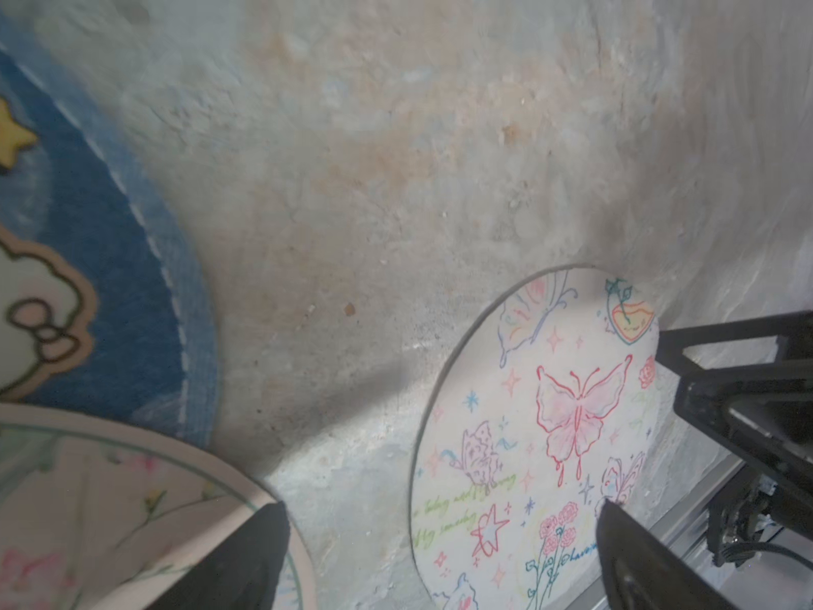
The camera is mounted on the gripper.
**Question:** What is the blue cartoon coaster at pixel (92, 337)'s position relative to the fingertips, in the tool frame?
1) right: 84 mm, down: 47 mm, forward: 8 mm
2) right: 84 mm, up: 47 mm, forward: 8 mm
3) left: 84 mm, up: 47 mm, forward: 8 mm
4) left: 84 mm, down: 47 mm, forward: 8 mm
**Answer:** 3)

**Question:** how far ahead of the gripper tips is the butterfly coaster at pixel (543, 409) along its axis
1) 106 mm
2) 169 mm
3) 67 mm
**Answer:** 3)

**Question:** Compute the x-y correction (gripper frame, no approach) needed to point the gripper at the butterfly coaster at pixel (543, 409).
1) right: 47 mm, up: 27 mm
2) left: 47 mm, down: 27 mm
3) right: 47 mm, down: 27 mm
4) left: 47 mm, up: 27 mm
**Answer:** 3)

